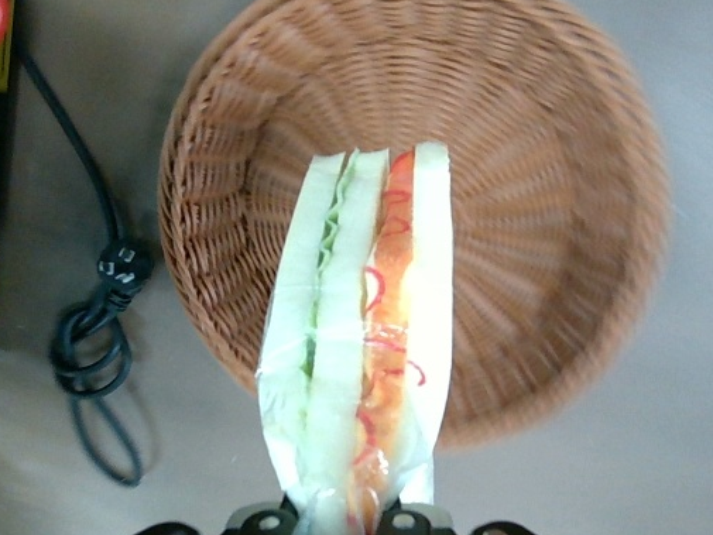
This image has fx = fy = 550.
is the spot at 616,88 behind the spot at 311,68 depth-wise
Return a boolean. false
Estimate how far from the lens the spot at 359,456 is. 12.4 centimetres
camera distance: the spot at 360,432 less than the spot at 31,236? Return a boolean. true
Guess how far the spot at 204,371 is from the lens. 43.3 centimetres
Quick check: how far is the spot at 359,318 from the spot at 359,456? 3.6 centimetres
